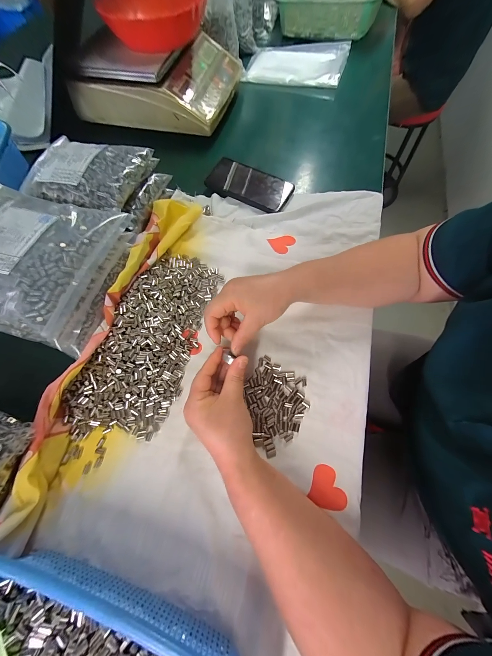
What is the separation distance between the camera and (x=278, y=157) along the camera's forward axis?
1.620 ft

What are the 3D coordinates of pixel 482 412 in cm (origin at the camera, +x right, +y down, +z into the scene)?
(19.3, 6.9, 18.8)

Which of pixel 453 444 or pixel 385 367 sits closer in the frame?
pixel 453 444

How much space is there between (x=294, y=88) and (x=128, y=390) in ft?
2.65

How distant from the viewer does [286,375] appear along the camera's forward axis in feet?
1.01

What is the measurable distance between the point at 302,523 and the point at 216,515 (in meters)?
0.10

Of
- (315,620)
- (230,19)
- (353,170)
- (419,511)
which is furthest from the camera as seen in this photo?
(230,19)

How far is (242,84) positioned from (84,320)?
71.5cm

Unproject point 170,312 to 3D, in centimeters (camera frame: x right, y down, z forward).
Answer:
(-11.2, -2.3, 34.2)

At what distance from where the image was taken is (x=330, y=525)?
0.749ft

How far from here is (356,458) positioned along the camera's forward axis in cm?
26.9

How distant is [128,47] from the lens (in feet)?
1.54

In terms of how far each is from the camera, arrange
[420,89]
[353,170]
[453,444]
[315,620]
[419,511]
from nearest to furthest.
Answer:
1. [315,620]
2. [453,444]
3. [419,511]
4. [353,170]
5. [420,89]

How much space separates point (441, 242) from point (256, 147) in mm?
442

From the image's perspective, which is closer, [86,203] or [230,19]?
[86,203]

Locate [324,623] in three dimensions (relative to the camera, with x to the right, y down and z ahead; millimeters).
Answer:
(58, 218, 170)

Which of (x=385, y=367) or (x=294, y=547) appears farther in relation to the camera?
(x=385, y=367)

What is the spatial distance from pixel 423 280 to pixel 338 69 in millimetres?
669

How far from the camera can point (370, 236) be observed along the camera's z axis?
15.31 inches

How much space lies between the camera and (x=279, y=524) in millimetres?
199

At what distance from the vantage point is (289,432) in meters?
0.28

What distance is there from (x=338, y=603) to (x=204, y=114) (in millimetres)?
734

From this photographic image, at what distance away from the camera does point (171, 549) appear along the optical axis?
0.797ft
